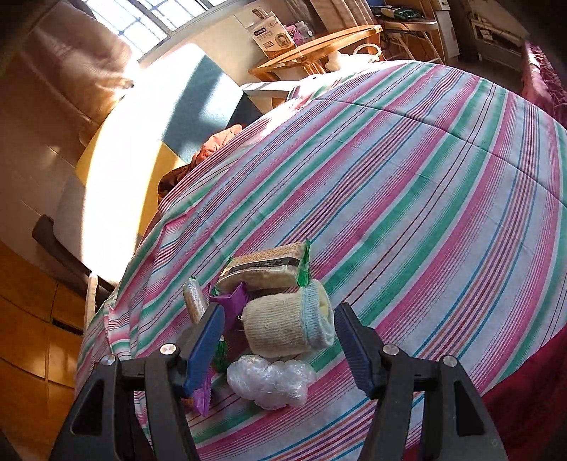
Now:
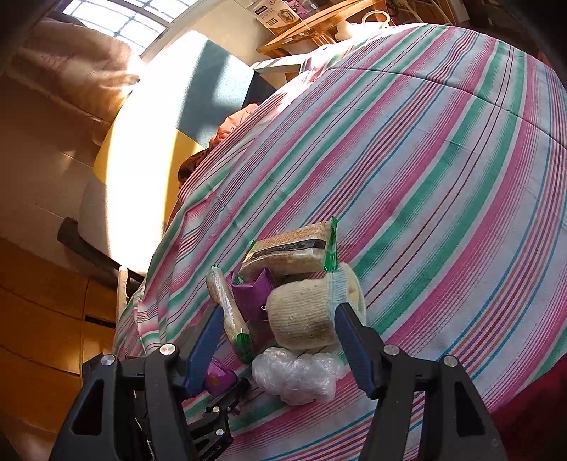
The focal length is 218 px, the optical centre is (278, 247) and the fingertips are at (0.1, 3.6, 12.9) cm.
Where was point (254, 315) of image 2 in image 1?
[229, 325]
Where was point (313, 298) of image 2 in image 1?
[287, 309]
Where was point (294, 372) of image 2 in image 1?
[268, 376]
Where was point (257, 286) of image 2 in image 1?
[234, 298]
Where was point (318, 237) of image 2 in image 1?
[292, 256]
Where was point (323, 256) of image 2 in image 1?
[296, 272]
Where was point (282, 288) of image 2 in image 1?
[258, 300]
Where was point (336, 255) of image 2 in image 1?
[309, 272]
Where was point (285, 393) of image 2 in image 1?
[260, 397]
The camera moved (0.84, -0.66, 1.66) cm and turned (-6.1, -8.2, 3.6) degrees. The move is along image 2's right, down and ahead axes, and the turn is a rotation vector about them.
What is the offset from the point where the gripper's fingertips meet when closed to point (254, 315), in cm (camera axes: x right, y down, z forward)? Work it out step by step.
Match in image 1: (229, 325)
Lens distortion: too large to triangulate
Estimated depth ≈ 18.9 cm
Right of the camera ≈ -2.2 cm
Down from the camera ≈ 6.1 cm
From the fingertips = (right, down, depth) - fingertips = (-2.2, 6.1, 18.9) - (0.1, 3.6, 12.9) = (-2.3, 2.5, 6.0) cm
Would the fingertips close on that exact spot? no
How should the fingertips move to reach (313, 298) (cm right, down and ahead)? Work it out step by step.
Match in image 1: (287, 309)
Lens distortion: small
Corrected for the turn = (287, 309) rotated by (6.1, 8.2, -3.6) degrees = (321, 284)
Shift in y = 284 - 298 = -14 px
Pixels from centre = 284 - 247 = 37 px
Depth = (focal length × move down - pixels from centre × move ahead) / shift = (218 × (-0.66) - 37 × 1.66) / (-14) = (-143.88 - 61.42) / (-14) = -205.3 / (-14) = 14.7 cm
Right of the camera = (x - centre x) × depth / focal length = (313 - 278) × 14.7 / 218 = 2.4 cm
Down from the camera = (y - centre y) × depth / focal length = (298 - 247) × 14.7 / 218 = 3.4 cm
From the fingertips = (right, down, depth) - fingertips = (2.4, 3.4, 14.7) - (0.1, 3.6, 12.9) = (2.3, -0.2, 1.8) cm
Would the fingertips close on that exact spot? no
